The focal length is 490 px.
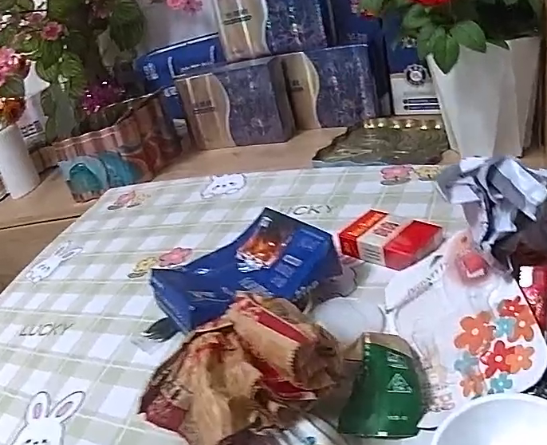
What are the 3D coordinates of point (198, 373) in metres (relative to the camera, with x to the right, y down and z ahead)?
(-0.051, 0.095, 0.307)

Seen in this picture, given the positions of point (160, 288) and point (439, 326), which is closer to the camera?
point (439, 326)

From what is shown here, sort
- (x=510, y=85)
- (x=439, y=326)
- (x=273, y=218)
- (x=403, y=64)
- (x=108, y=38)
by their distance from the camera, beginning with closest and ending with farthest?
(x=439, y=326) → (x=273, y=218) → (x=510, y=85) → (x=403, y=64) → (x=108, y=38)

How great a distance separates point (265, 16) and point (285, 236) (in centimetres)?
57.4

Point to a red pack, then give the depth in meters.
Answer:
(391, 239), 0.458 meters

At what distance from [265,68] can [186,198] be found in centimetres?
30.8

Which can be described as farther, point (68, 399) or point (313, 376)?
point (68, 399)

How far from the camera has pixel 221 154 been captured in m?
0.99

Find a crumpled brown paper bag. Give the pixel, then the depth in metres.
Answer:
(247, 375), 0.256 metres

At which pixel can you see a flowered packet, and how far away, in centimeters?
(478, 335), 31.2 centimeters

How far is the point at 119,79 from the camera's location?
115.8cm

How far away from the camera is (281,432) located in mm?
304

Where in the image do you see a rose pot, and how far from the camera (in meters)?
[478,88], 0.619 meters

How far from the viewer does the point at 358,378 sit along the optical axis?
0.31 m

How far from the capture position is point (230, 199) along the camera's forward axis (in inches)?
27.54

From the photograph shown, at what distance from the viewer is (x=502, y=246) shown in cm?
31.2

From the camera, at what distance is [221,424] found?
0.28m

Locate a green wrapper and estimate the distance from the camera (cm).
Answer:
(387, 391), 29.8 cm

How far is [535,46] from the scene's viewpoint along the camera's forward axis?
586mm

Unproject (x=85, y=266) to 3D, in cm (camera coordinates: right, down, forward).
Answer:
(-26.4, 4.9, 65.2)

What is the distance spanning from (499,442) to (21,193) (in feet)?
4.48

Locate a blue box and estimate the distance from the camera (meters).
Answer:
(247, 271), 0.465 meters

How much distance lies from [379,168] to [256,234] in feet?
0.78
